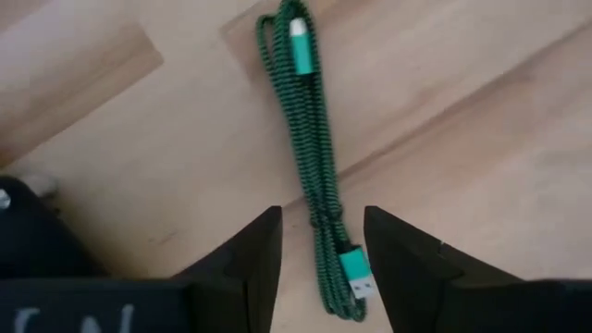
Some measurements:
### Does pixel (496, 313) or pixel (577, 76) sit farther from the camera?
Pixel (577, 76)

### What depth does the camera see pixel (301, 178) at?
~152 mm

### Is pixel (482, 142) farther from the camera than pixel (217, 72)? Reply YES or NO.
YES

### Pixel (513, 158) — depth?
~176 mm

